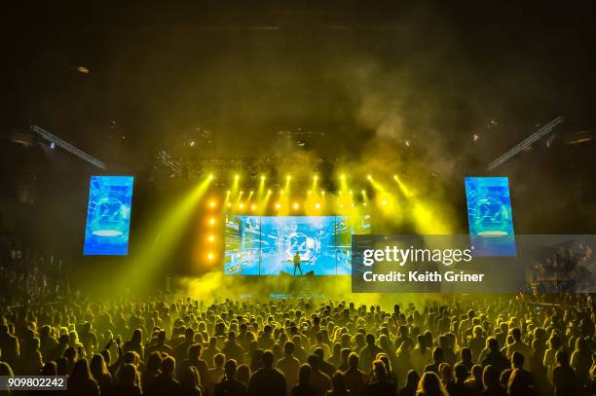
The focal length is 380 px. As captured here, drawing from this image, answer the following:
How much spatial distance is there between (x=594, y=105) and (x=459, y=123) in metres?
3.84

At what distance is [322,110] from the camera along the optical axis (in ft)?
41.7

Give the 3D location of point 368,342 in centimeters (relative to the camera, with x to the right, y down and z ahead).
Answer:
(107, 219, 577)

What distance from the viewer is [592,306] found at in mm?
11773

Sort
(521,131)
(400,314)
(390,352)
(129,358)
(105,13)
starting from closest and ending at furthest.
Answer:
1. (129,358)
2. (390,352)
3. (105,13)
4. (400,314)
5. (521,131)

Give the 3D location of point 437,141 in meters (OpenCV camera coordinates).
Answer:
(5.72, -2.31, 15.53)

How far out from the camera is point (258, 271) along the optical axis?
2131 cm

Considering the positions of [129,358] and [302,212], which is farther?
[302,212]

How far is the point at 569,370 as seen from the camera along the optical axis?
4484mm

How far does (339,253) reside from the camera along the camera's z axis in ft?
70.1

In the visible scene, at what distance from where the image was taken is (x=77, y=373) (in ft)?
13.0

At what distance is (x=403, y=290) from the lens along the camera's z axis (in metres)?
17.6

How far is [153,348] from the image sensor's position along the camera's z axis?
6.14 meters

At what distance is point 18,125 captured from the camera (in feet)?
43.4

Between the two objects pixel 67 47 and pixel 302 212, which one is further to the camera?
pixel 302 212

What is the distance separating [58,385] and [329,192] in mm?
16273

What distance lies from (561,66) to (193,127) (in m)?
11.7

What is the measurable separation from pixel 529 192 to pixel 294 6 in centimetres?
1809

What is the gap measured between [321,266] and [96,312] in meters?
12.5

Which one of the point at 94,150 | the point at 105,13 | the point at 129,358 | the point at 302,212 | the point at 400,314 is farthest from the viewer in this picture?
the point at 302,212

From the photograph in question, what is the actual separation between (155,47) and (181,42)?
0.71 m

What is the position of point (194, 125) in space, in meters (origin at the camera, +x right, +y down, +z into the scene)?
(-3.88, -2.73, 14.20)

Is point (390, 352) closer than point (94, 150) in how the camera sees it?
Yes
